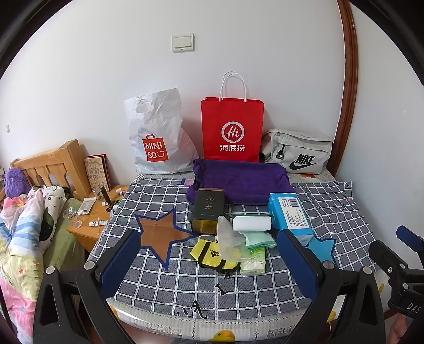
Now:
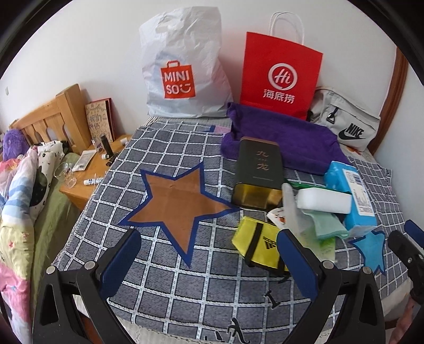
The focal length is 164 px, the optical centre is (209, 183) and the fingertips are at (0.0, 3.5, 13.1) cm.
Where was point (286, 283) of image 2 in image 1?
[231, 279]
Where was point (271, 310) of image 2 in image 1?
[220, 296]
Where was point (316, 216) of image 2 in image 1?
[247, 235]
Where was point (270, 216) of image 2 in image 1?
[217, 237]
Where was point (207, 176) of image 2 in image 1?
[178, 216]
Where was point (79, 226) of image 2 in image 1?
[96, 251]
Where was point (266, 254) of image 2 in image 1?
[211, 259]
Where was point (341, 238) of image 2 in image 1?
[269, 247]
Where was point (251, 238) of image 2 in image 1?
[201, 251]
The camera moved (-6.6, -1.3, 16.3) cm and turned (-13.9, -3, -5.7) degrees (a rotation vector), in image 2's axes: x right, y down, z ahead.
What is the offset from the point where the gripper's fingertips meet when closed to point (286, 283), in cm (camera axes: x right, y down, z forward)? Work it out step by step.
In image 1: (231, 279)
Lens distortion: too large to triangulate
Estimated depth ≈ 18.7 cm
Right of the camera ≈ 11.4 cm
Down from the camera ≈ 14.7 cm
Offset = (right, down, depth) − fingertips = (11.4, 14.7, 18.7) − (0.0, 3.5, 13.1) = (11.4, 11.2, 5.6) cm
If I closed now, would that point be between the fingertips? no
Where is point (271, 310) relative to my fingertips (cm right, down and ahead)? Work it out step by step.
In image 1: (220, 296)
Lens distortion: too large to triangulate
Estimated depth ≈ 16.3 cm
Right of the camera ≈ 8.5 cm
Down from the camera ≈ 17.5 cm
Offset = (right, down, depth) − fingertips = (8.5, 17.5, 16.3) − (0.0, 3.5, 13.1) = (8.5, 14.0, 3.2) cm
If I closed now, would that point be between the fingertips? no
